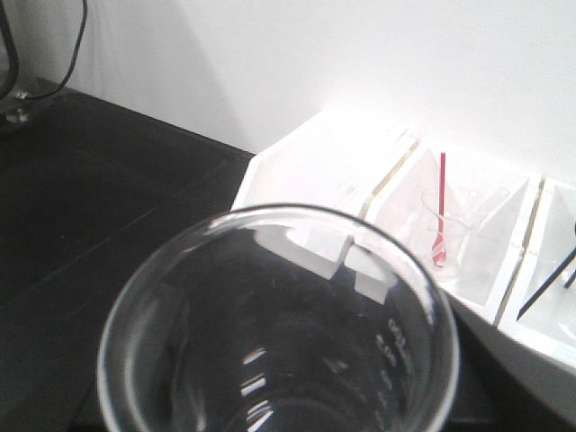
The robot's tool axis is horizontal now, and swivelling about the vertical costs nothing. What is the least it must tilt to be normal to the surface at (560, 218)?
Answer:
54°
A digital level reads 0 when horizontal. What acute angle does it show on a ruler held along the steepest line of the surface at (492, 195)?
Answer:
67°
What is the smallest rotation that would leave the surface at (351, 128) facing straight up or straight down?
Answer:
69°
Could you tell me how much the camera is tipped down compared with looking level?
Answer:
38°
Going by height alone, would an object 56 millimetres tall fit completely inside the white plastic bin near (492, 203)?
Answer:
yep
